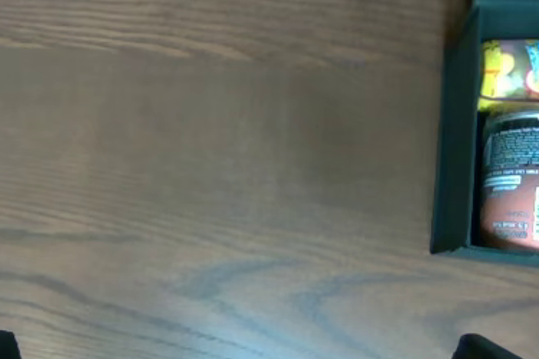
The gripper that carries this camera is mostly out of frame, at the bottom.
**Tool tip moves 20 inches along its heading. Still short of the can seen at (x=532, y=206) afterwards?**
No.

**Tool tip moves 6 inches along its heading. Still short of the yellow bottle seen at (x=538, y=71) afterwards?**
Yes.

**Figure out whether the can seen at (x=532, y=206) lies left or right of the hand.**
Right.

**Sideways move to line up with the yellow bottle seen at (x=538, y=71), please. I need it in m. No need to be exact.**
0.23 meters right.

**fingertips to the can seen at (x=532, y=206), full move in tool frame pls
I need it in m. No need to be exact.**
0.21 meters right, 0.08 meters down, 0.21 meters forward.

